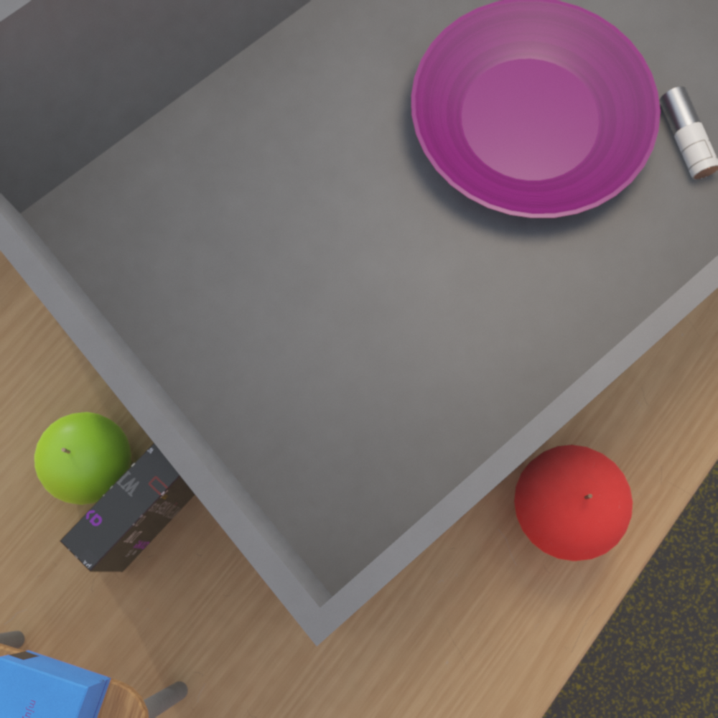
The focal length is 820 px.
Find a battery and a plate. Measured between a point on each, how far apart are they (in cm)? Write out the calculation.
Battery: at (689, 133), depth ≈ 62.1 cm
Plate: at (535, 108), depth ≈ 64.6 cm
Gap across the image ≈ 11.4 cm
Depth gap = 64.6 - 62.1 = 2.5 cm
Distance = sqrt(gap across the image^2 + depth gap^2) = sqrt(11.4^2 + 2.5^2) = 11.7 cm
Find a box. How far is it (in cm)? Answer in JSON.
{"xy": [129, 514], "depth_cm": 50.6}
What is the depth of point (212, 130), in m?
0.648
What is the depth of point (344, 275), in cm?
61.6
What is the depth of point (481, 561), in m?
0.565
